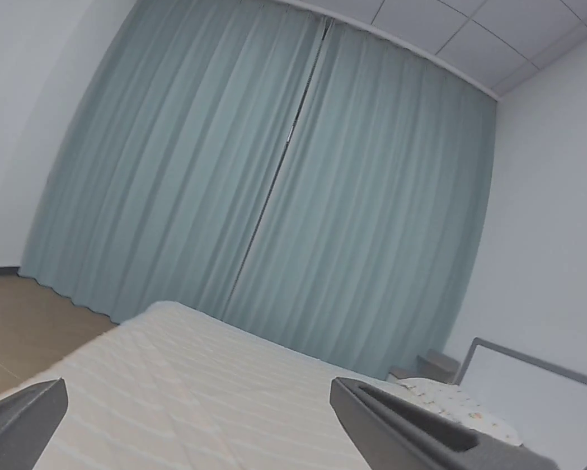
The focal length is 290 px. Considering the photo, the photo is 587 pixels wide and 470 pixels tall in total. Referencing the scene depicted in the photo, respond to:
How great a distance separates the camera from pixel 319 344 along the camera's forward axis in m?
1.95

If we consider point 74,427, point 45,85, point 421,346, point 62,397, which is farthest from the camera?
point 421,346

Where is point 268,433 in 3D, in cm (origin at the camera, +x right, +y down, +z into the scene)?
(-3.5, 49.6, 64.6)

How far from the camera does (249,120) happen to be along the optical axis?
6.451 ft

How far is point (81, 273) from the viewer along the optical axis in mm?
1668

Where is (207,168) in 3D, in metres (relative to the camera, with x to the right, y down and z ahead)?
(-0.563, -0.456, 1.888)

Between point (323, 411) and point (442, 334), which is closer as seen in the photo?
point (323, 411)

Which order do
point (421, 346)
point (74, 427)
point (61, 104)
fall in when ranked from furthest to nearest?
point (421, 346), point (61, 104), point (74, 427)

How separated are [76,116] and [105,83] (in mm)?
354

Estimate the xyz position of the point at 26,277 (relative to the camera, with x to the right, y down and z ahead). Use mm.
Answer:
(-2002, 325, 1576)

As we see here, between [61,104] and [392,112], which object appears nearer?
[61,104]

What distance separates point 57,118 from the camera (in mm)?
1546

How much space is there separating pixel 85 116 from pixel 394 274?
2.57 m

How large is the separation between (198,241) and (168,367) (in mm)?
1195

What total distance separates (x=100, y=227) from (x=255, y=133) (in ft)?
4.22

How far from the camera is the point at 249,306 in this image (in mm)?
1878

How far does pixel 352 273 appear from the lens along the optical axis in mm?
2026

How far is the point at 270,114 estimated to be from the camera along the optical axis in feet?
6.56

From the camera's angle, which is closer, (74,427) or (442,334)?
(74,427)

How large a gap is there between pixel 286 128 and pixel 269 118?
0.462 ft

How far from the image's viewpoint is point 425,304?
2.13 meters

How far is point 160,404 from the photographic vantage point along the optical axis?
547 mm

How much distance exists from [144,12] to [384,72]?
2043mm
